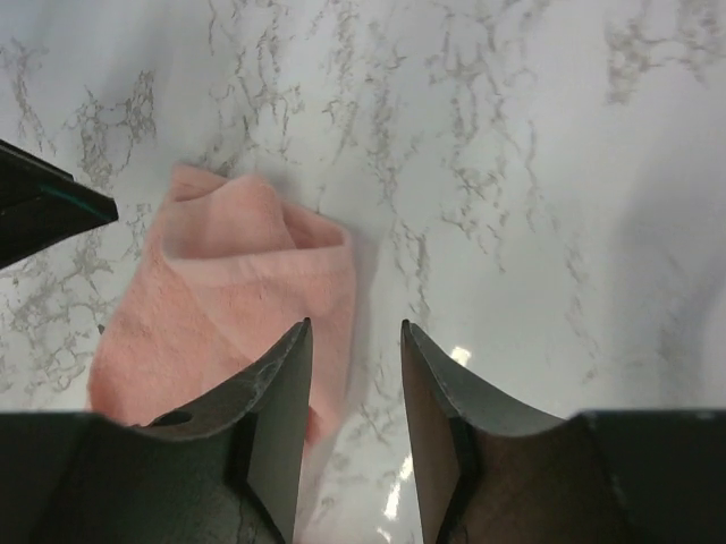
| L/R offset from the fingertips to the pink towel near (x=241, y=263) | left 65 millimetres |
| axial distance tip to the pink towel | 86 millimetres |
